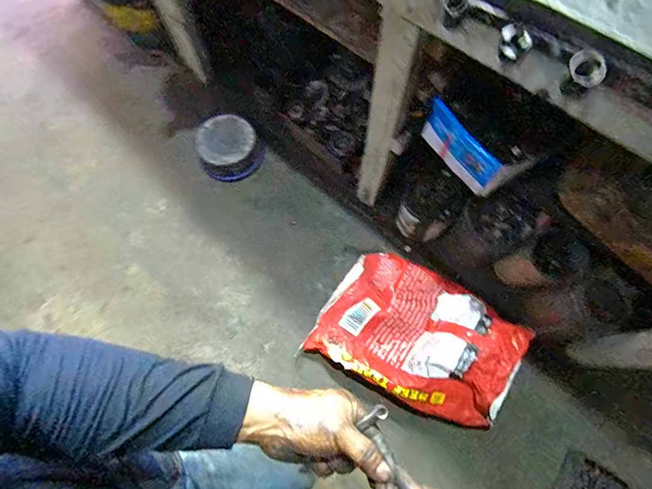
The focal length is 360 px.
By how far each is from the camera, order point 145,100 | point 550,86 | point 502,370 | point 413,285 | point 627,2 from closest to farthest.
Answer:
point 627,2 → point 550,86 → point 502,370 → point 413,285 → point 145,100

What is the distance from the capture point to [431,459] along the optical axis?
107.5 centimetres

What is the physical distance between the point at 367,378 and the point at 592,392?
0.631 meters

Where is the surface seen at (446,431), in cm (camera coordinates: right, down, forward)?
(36.2, 56.3, 109.2)

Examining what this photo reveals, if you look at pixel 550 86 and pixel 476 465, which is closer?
pixel 550 86

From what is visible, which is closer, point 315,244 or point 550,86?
point 550,86

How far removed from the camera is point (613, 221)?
2.264 ft

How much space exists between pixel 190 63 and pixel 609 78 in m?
1.298

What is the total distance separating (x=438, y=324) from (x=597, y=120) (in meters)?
0.666

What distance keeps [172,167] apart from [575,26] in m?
1.214

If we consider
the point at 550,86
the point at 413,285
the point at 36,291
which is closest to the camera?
the point at 550,86

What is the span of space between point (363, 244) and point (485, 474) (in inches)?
29.52

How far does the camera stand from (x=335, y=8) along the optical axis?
0.969 m

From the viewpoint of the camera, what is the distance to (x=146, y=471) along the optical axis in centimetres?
40.7

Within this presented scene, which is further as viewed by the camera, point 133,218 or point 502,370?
point 133,218

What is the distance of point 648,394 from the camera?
951mm

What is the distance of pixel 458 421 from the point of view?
961mm

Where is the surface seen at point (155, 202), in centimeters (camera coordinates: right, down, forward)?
(-59.3, -14.5, 126.3)

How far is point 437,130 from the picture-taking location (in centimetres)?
72.2

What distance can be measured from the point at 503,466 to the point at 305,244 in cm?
86.9

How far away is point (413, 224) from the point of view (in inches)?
41.33

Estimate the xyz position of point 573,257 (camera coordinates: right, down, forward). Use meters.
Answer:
(0.548, 0.028, 0.804)

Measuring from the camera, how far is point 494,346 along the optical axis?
0.905 m
